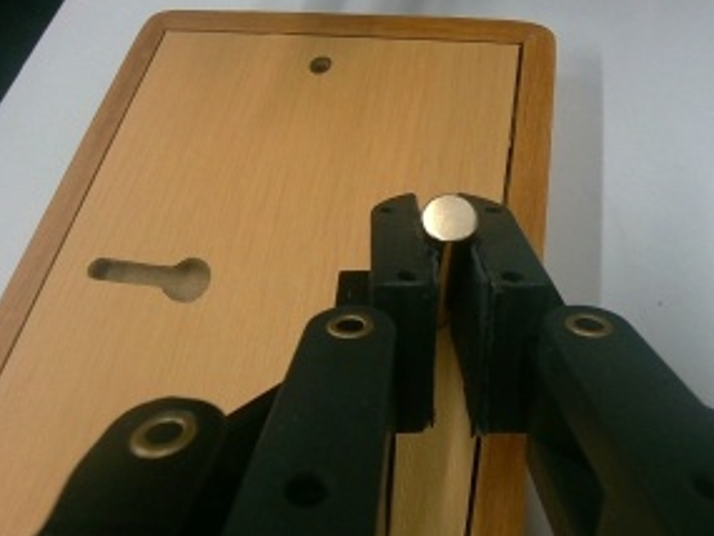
Operator: Say which is more distant from the camera: the spot at pixel (63, 63) or the spot at pixel (344, 231).
Robot: the spot at pixel (63, 63)
Operator: From this vantage point, how far off is the board at (246, 194)?
Robot: around 12.9 centimeters
Operator: If I'm looking through this camera, how far away is the spot at pixel (617, 76)?
Robot: around 14.9 centimeters
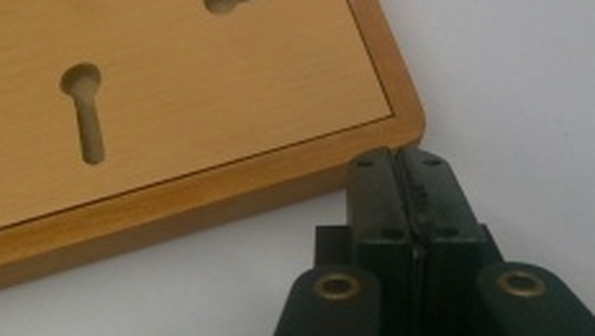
Operator: Say which is more distant from the camera: the spot at pixel (239, 160) or the spot at pixel (560, 321).
Robot: the spot at pixel (239, 160)
Operator: From this vantage point, how far off is the spot at pixel (224, 224)?
Robot: around 16.5 centimeters
Operator: If I'm looking through this camera, how far away is the spot at pixel (324, 32)?
Robot: around 16.6 centimeters
